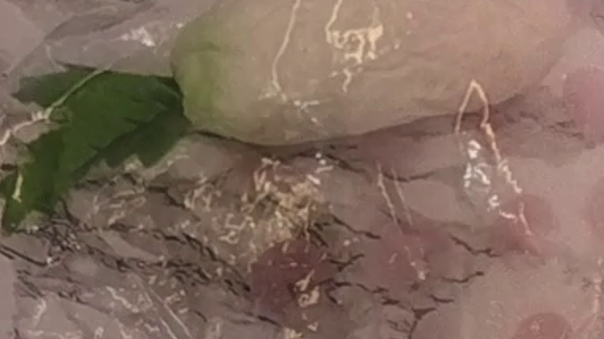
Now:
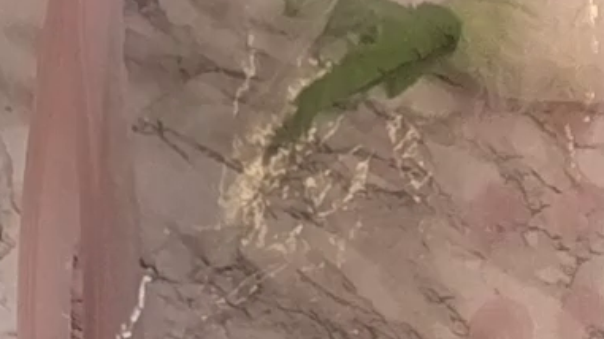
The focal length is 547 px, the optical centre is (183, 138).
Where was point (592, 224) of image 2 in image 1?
[432, 267]
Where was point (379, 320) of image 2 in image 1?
out of view
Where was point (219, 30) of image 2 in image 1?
out of view
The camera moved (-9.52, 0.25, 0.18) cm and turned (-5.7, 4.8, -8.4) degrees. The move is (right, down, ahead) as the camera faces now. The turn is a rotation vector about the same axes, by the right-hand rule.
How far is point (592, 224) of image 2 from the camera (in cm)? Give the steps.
Match in image 1: (432, 267)
Lens distortion: too large to triangulate
Depth by eye ~ 16.5 cm
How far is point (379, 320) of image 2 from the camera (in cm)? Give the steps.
Match in image 1: out of view, so can't triangulate
Depth by eye ~ 16.3 cm
